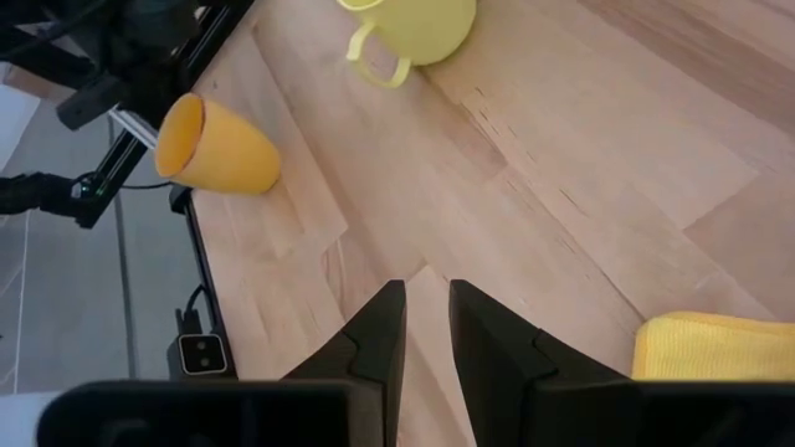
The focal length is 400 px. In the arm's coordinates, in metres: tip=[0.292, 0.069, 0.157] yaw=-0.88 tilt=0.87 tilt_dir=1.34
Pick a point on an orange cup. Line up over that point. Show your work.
Orange cup: at (216, 155)
Going straight down, the gripper lands at: (577, 324)
Offset right in the image ~ -0.285 m
Offset up in the image ~ 0.160 m
Image right, in the arm's axes = (cos(yaw), sin(yaw)) = (cos(-0.88), sin(-0.88)) = (0.637, -0.771)
Image up, in the arm's axes = (-sin(yaw), cos(yaw)) = (0.771, 0.637)
Move = offset right * image right + offset up * image up = -0.285 * (0.637, -0.771) + 0.160 * (0.771, 0.637) = (-0.058, 0.322) m
Goal = tip + move = (0.292, 0.069) + (-0.058, 0.322) = (0.234, 0.391) m
Distance to move = sqrt((-0.058)**2 + 0.322**2) = 0.327 m
Lined up before moving (within 0.02 m)? 0.327 >= 0.02, so no
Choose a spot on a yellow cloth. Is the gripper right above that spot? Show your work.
Yellow cloth: at (693, 347)
Going straight down, the gripper lands at: (577, 324)
Offset right in the image ~ 0.057 m
Offset up in the image ~ -0.013 m
Image right, in the arm's axes = (cos(yaw), sin(yaw)) = (cos(-0.88), sin(-0.88)) = (0.637, -0.771)
Image up, in the arm's axes = (-sin(yaw), cos(yaw)) = (0.771, 0.637)
Move = offset right * image right + offset up * image up = 0.057 * (0.637, -0.771) + (-0.013) * (0.771, 0.637) = (0.026, -0.052) m
Goal = tip + move = (0.292, 0.069) + (0.026, -0.052) = (0.318, 0.017) m
Distance to move = sqrt(0.026**2 + (-0.052)**2) = 0.058 m
Lined up (within 0.02 m)? 0.058 >= 0.02, so no
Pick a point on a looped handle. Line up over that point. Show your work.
Looped handle: at (360, 36)
Going straight down, the gripper lands at: (577, 324)
Offset right in the image ~ -0.108 m
Offset up in the image ~ 0.208 m
Image right, in the arm's axes = (cos(yaw), sin(yaw)) = (cos(-0.88), sin(-0.88)) = (0.637, -0.771)
Image up, in the arm's axes = (-sin(yaw), cos(yaw)) = (0.771, 0.637)
Move = offset right * image right + offset up * image up = -0.108 * (0.637, -0.771) + 0.208 * (0.771, 0.637) = (0.092, 0.216) m
Goal = tip + move = (0.292, 0.069) + (0.092, 0.216) = (0.384, 0.285) m
Distance to move = sqrt(0.092**2 + 0.216**2) = 0.235 m
Lined up before moving (within 0.02 m)? 0.235 >= 0.02, so no
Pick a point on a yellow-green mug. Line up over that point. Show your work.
Yellow-green mug: at (420, 26)
Going straight down, the gripper lands at: (577, 324)
Offset right in the image ~ -0.073 m
Offset up in the image ~ 0.218 m
Image right, in the arm's axes = (cos(yaw), sin(yaw)) = (cos(-0.88), sin(-0.88)) = (0.637, -0.771)
Image up, in the arm's axes = (-sin(yaw), cos(yaw)) = (0.771, 0.637)
Move = offset right * image right + offset up * image up = -0.073 * (0.637, -0.771) + 0.218 * (0.771, 0.637) = (0.122, 0.195) m
Goal = tip + move = (0.292, 0.069) + (0.122, 0.195) = (0.414, 0.264) m
Distance to move = sqrt(0.122**2 + 0.195**2) = 0.230 m
Lined up before moving (within 0.02 m)? 0.230 >= 0.02, so no
